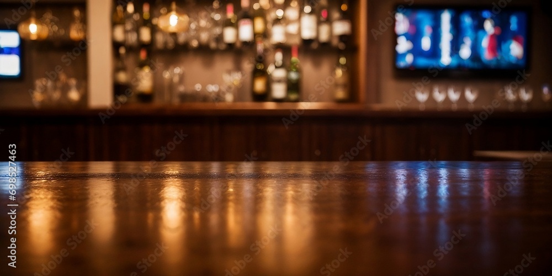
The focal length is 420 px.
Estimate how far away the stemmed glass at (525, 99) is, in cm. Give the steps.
Edges: (525, 86), (525, 110)
Actual size: about 18.2 cm
Size in the image = 110 - 86 = 24 px
Distance = focal length * actual size / size in the image = 420 * 18.2 / 24 = 318.5 cm
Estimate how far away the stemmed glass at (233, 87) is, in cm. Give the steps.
Edges: (232, 69), (234, 101)
Actual size: about 23.3 cm
Size in the image = sqrt((234 - 232)^2 + (101 - 69)^2) = 32 px
Distance = focal length * actual size / size in the image = 420 * 23.3 / 32 = 305.8 cm
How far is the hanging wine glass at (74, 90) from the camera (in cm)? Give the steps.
Edges: (75, 78), (73, 103)
Actual size: about 19.2 cm
Size in the image = sqrt((75 - 73)^2 + (103 - 78)^2) = 25 px
Distance = focal length * actual size / size in the image = 420 * 19.2 / 25 = 322.6 cm
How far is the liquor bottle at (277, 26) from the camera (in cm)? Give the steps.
Edges: (278, 8), (278, 44)
Actual size: about 25.3 cm
Size in the image = 44 - 8 = 36 px
Distance = focal length * actual size / size in the image = 420 * 25.3 / 36 = 295.2 cm
